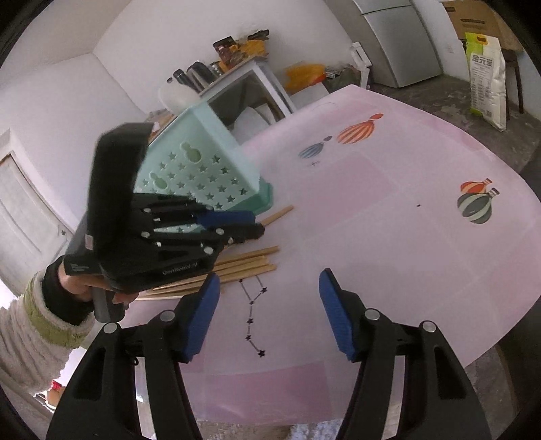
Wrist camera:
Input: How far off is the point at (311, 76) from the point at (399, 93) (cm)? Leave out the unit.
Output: 80.8
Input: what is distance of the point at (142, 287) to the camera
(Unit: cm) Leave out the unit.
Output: 11.5
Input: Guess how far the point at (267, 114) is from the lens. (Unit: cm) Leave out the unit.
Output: 146.4
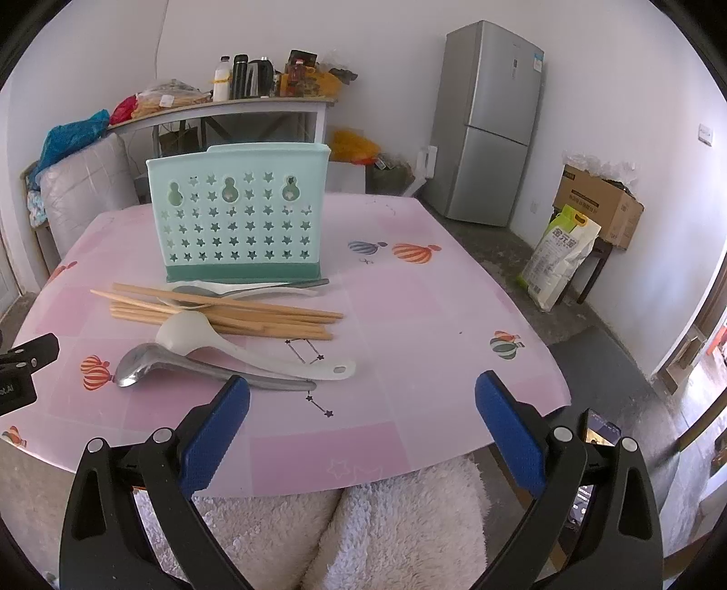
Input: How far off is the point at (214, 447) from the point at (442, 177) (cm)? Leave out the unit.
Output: 219.6
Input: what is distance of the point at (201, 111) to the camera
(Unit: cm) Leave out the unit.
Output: 78.6
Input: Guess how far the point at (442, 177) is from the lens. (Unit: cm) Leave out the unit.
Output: 191.6
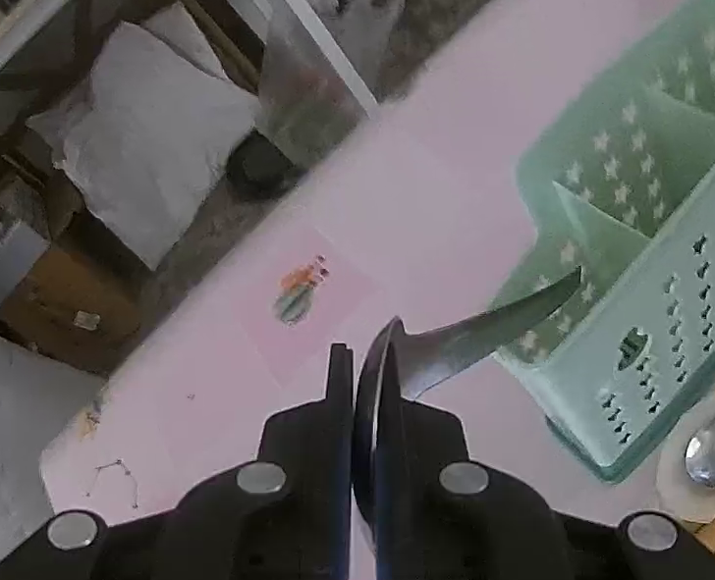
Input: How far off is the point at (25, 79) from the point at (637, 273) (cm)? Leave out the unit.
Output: 192.6
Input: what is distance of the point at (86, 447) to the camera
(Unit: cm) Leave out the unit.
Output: 47.6
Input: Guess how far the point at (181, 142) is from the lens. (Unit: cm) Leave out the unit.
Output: 143.7
